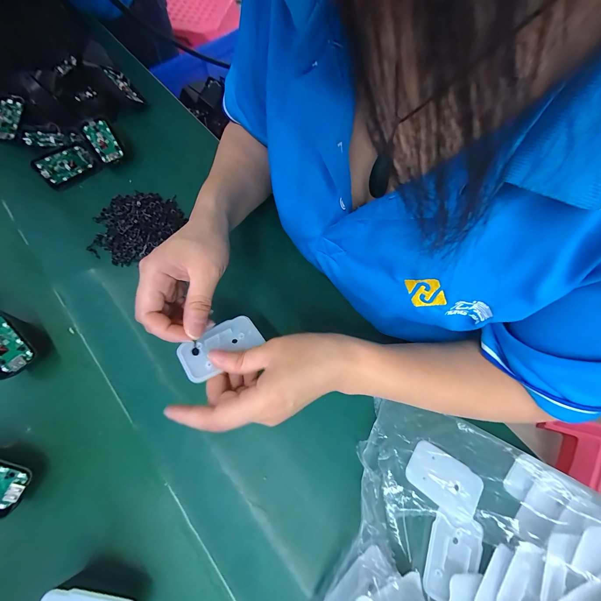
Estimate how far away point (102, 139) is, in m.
0.375
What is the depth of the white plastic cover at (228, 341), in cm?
23.7
